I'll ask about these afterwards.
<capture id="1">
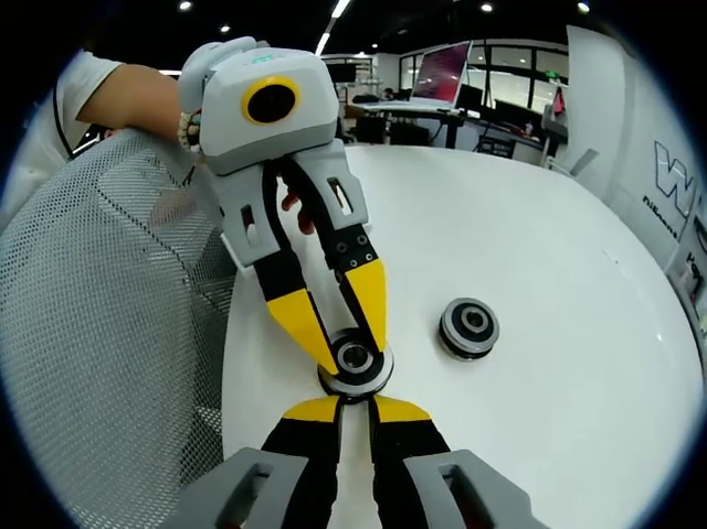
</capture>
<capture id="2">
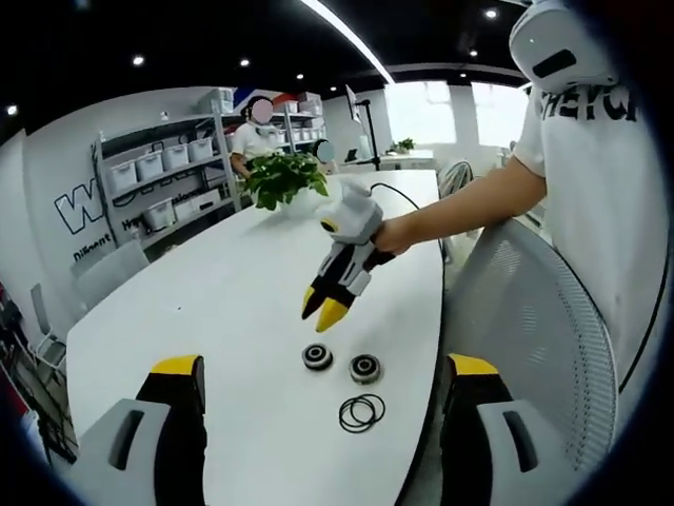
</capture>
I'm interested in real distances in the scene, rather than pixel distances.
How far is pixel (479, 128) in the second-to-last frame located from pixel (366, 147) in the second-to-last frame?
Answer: Straight line: 1652 mm.
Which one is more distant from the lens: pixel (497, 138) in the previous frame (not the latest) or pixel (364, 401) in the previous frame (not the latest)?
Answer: Pixel (497, 138) in the previous frame (not the latest) is more distant.
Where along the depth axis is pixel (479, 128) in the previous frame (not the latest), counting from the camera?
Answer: Pixel (479, 128) in the previous frame (not the latest) sits about 1422 mm away.
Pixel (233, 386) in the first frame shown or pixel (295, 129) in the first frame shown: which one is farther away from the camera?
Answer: Pixel (233, 386) in the first frame shown lies farther out.
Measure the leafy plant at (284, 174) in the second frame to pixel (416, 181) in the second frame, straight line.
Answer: Estimated: 873 mm.
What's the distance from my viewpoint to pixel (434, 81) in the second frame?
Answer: About 3756 mm from the camera.
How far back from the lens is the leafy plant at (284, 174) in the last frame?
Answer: 847 mm, roughly.
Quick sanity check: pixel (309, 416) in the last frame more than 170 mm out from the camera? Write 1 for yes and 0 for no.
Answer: 1
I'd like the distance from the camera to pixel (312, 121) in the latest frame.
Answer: That's 4130 mm.
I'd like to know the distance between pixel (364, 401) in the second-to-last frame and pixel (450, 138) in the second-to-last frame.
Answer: About 796 mm, straight-line.
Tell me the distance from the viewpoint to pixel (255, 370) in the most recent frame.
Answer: Its depth is about 304 mm.
